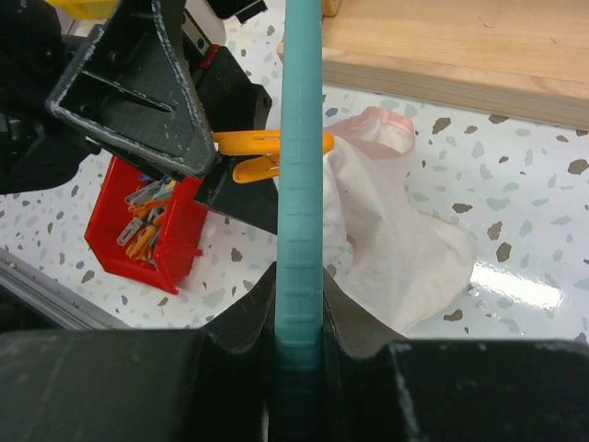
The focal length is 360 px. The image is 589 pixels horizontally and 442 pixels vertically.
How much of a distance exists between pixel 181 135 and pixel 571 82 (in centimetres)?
35.8

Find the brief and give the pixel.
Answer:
(396, 250)

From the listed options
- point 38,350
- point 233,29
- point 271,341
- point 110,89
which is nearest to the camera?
point 38,350

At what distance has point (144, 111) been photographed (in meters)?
0.17

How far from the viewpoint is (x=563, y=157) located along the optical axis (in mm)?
364

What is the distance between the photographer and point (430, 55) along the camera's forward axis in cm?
42.8

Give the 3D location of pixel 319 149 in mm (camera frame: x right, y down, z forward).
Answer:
(4, -18, 87)

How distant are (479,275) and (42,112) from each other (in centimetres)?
39.3

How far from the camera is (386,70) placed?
39.7 cm

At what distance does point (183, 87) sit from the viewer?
0.531 ft

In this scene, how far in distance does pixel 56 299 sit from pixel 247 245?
12.55 inches

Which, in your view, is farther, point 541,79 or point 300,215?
point 541,79

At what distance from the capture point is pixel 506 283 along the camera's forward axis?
0.36 m

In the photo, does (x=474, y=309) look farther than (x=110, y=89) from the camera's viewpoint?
Yes

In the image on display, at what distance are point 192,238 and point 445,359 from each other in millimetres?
452

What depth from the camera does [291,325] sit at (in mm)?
81

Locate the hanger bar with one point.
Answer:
[301, 166]

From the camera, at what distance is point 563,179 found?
0.36 metres

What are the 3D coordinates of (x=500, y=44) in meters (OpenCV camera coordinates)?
(0.224, -0.205, 0.404)
